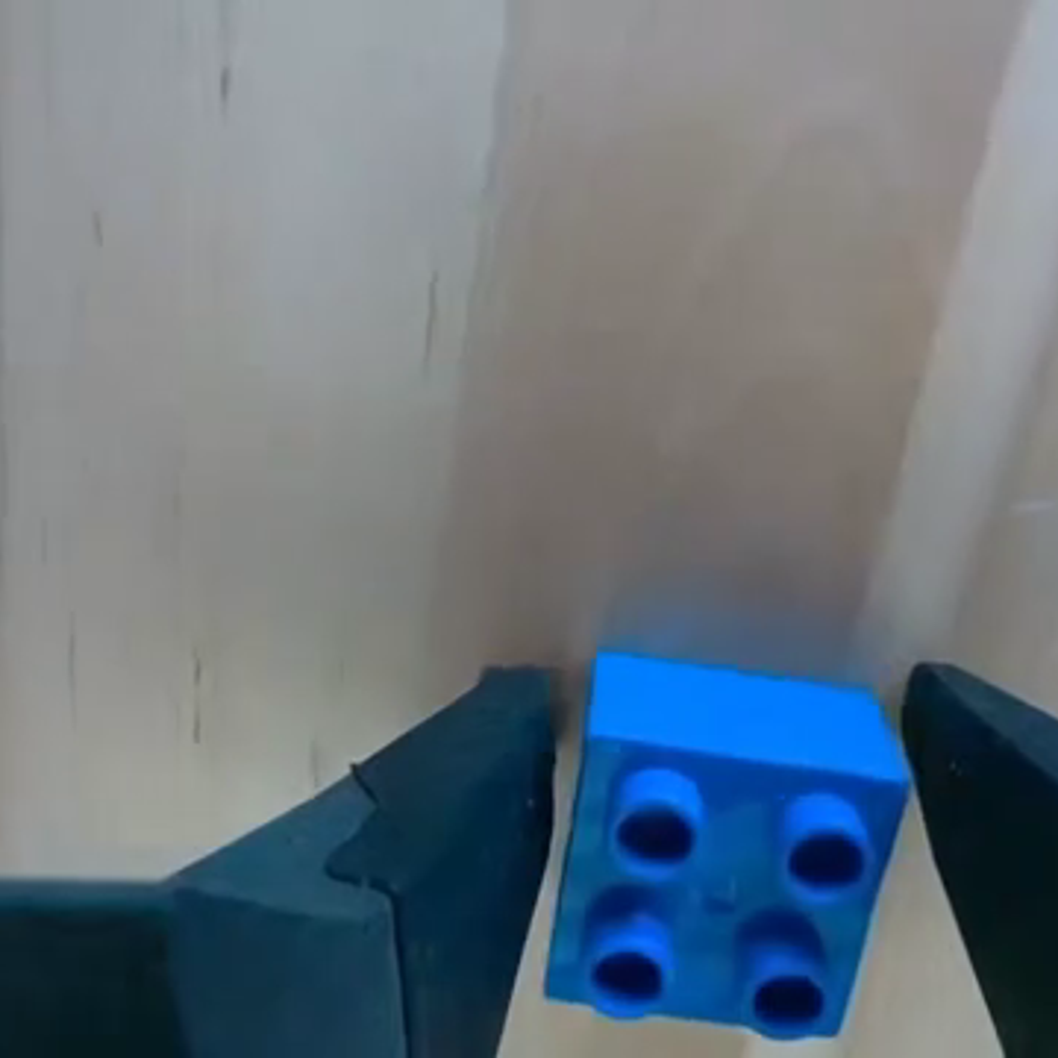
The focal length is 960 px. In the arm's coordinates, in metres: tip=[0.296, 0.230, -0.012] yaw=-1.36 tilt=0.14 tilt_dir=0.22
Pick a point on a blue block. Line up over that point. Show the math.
Blue block: at (727, 841)
Where the gripper would land: (739, 704)
Gap right in the picture ≈ -0.004 m
Gap up in the picture ≈ -0.002 m
Picture right, in the arm's axes = (cos(yaw), sin(yaw)) = (cos(-1.36), sin(-1.36)) = (0.209, -0.978)
Picture up, in the arm's axes = (-sin(yaw), cos(yaw)) = (0.978, 0.209)
Move = gap right * picture right + gap up * picture up = -0.004 * (0.209, -0.978) + (-0.002) * (0.978, 0.209) = (-0.003, 0.003) m
Goal = tip + move = (0.296, 0.230) + (-0.003, 0.003) = (0.293, 0.233) m
Length of the move = sqrt((-0.003)^2 + 0.003^2) = 0.004 m
Lined up already (within 0.02 m)? 0.004 < 0.02, so yes
